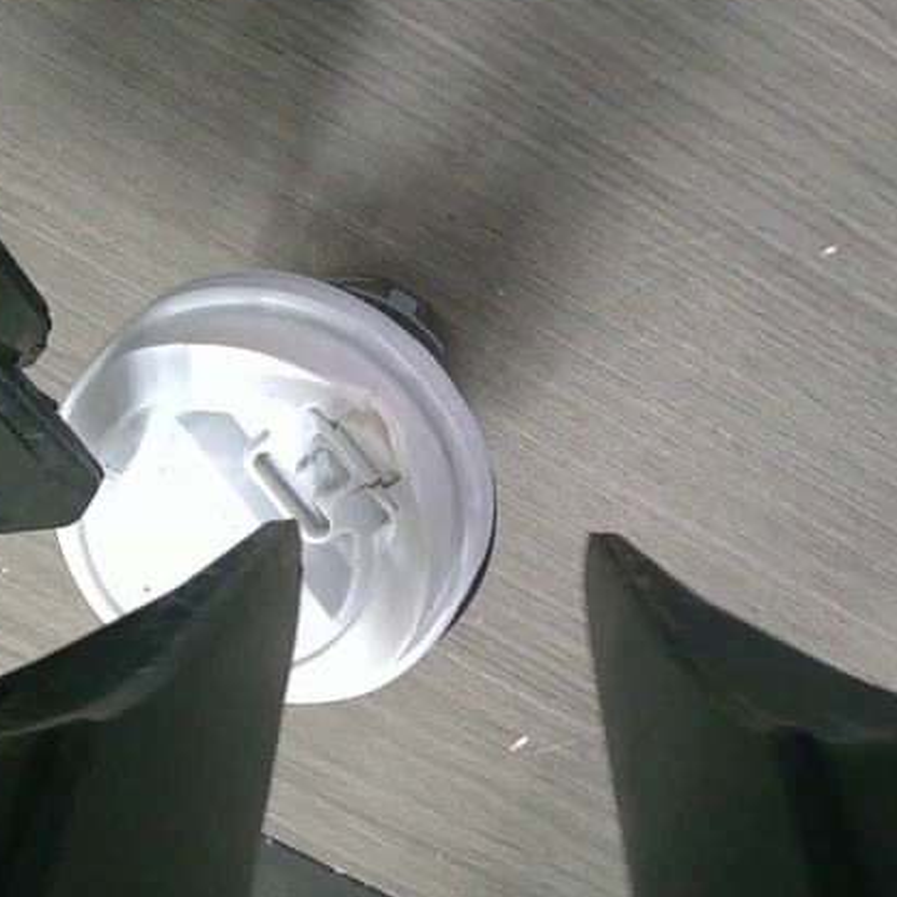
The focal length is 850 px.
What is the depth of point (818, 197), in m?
0.227
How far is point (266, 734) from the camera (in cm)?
12.4
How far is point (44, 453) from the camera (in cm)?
13.5
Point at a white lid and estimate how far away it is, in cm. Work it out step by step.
Pixel: (261, 397)
Edge pixels: (73, 389), (482, 568)
Span in pixels = √((482 − 73)² + (568 − 389)²) = 446 px
True span ≈ 8.7 cm
Distance = focal length × true span / span in pixels = 850 × 8.7 / 446 = 16.6 cm
